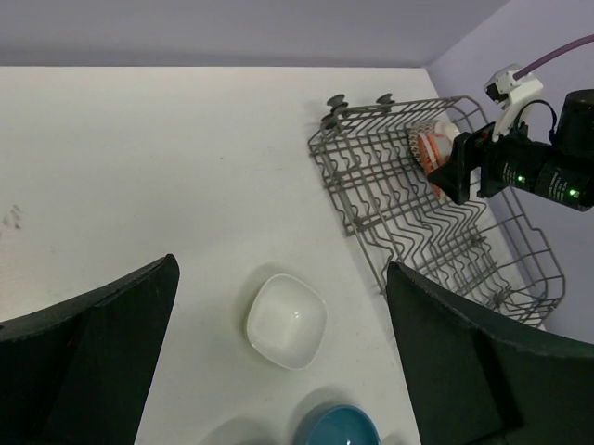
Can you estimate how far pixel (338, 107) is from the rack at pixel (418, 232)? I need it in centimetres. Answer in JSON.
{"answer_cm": 28.4}

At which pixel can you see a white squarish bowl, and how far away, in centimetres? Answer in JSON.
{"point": [286, 321], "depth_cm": 47.4}

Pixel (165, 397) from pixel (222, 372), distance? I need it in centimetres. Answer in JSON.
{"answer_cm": 6.5}

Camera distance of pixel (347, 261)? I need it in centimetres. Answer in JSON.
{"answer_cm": 56.1}

